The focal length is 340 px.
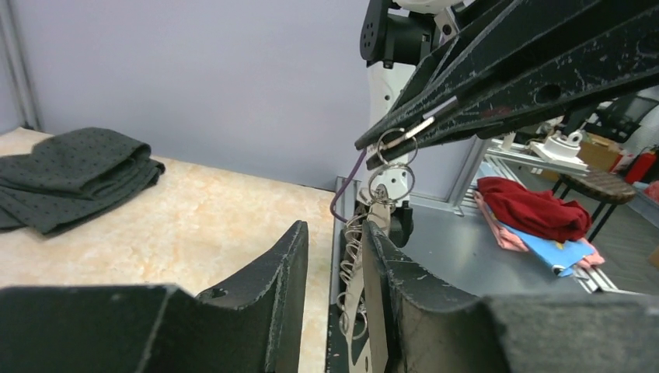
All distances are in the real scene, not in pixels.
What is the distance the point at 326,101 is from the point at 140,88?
413 mm

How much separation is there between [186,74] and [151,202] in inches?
11.38

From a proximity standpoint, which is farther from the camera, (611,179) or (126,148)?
(611,179)

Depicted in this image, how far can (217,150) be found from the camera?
2.617 ft

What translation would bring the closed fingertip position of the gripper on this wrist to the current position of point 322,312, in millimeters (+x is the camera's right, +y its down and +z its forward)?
(-19, 164, 338)

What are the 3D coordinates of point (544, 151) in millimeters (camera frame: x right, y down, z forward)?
(777, -129, 1235)

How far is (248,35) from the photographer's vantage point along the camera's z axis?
2.212 feet

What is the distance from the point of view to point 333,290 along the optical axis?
1.728ft

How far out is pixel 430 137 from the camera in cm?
15.1

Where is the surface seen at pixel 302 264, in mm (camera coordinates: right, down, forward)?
(-12, 30, 128)

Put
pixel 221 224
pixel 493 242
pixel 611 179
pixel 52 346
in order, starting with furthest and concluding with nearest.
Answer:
pixel 611 179 → pixel 493 242 → pixel 221 224 → pixel 52 346

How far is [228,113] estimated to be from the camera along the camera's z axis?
0.755m

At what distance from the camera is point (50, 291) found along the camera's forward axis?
3.5 cm

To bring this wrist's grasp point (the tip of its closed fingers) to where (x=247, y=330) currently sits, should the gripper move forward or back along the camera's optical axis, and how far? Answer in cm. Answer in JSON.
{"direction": "back", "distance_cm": 9.7}

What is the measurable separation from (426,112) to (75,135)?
0.729m

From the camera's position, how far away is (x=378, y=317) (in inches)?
3.94

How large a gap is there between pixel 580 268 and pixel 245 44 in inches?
33.63

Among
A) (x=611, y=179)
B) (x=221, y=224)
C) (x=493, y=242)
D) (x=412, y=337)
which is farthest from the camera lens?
(x=611, y=179)

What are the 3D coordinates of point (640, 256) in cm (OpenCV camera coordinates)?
(244.3, 56.0, 265.1)

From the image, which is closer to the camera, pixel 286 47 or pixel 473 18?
pixel 473 18

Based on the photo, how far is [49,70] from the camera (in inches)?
28.36

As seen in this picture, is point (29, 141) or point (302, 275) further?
point (29, 141)

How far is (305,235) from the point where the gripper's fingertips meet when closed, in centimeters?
1.8

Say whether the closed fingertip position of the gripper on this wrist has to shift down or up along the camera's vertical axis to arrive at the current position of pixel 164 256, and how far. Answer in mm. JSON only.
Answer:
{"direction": "down", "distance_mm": 88}

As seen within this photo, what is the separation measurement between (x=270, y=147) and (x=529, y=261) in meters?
0.621

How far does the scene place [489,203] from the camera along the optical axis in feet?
2.578

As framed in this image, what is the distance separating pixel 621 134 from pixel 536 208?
4.479 meters
